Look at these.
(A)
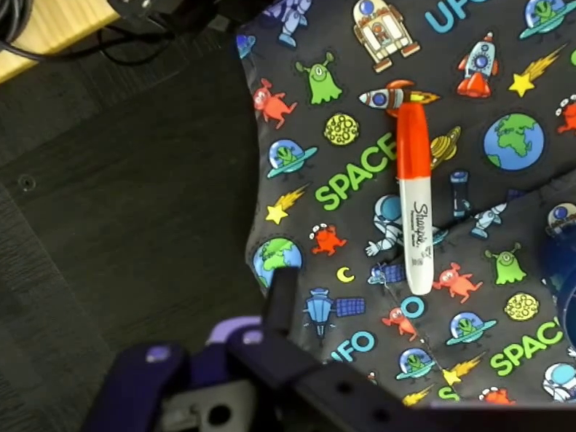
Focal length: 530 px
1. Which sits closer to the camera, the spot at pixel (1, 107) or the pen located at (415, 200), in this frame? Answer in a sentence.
Pretty sure it's the pen located at (415, 200).
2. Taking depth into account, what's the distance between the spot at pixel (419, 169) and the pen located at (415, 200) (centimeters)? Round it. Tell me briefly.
approx 2 centimetres
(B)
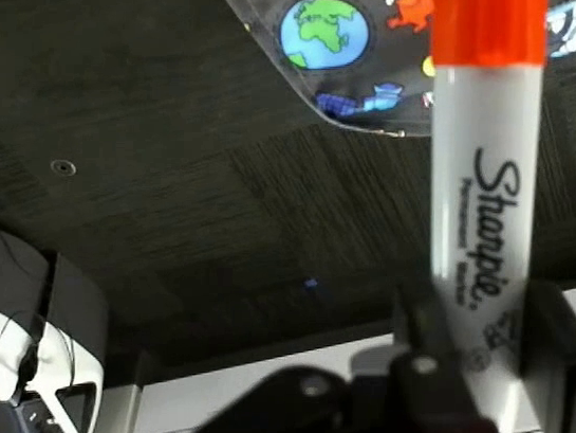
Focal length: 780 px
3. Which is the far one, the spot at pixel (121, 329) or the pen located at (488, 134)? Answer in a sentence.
The farther one is the spot at pixel (121, 329).
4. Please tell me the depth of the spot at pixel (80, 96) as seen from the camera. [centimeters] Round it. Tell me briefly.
About 41 centimetres.
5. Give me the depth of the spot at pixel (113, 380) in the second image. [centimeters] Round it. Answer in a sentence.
It's about 222 centimetres away.
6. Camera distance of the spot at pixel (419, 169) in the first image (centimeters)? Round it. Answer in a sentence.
That's 36 centimetres.
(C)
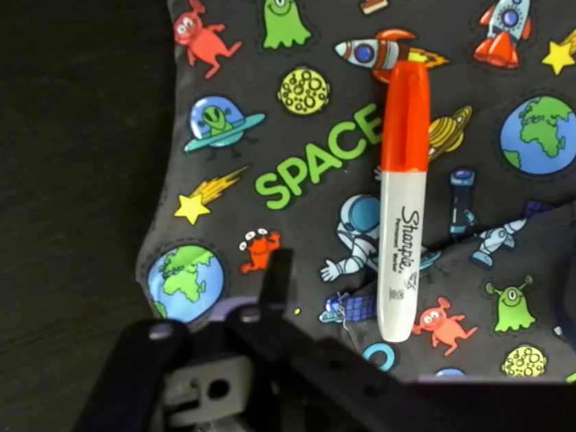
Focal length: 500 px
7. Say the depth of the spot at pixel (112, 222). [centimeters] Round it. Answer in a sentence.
It's about 26 centimetres away.
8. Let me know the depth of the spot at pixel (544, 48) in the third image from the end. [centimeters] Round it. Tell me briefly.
34 centimetres from the camera.
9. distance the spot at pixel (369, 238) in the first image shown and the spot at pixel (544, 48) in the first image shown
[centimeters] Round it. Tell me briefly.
Best guess: 17 centimetres.
